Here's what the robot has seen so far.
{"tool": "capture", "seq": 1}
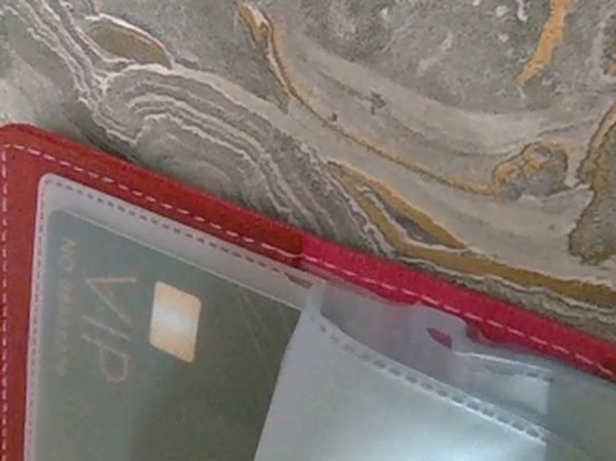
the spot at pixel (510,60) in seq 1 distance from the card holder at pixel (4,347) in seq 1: 10.5 centimeters
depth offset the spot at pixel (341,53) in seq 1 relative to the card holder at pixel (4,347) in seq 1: -4.3 centimeters
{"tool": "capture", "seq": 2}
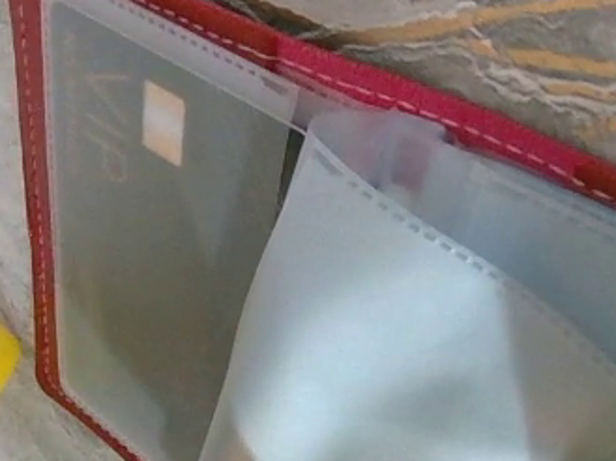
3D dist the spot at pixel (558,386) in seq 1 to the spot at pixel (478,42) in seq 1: 4.3 centimeters
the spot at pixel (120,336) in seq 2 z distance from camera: 15.1 centimeters
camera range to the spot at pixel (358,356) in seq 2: 10.0 centimeters
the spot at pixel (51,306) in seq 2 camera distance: 16.5 centimeters
